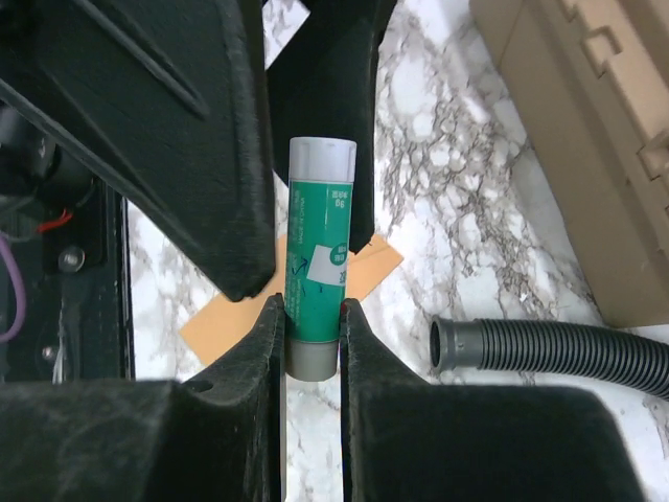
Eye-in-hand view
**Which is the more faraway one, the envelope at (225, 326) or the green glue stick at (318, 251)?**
envelope

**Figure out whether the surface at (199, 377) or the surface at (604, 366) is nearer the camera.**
surface at (199, 377)

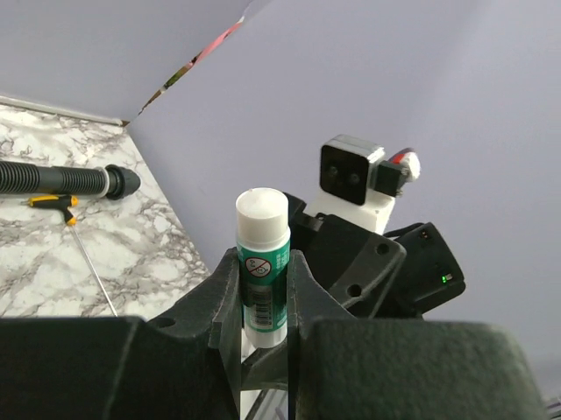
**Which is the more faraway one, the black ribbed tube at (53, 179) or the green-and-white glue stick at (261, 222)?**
black ribbed tube

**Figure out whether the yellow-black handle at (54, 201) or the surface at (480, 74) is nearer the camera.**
yellow-black handle at (54, 201)

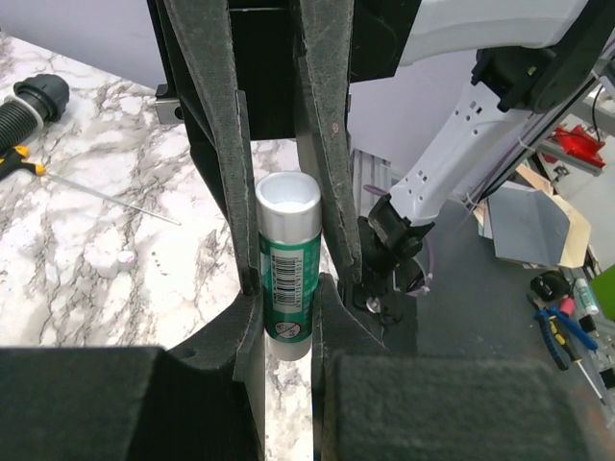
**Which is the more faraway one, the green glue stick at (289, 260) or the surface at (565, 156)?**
surface at (565, 156)

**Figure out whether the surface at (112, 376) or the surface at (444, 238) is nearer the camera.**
surface at (112, 376)

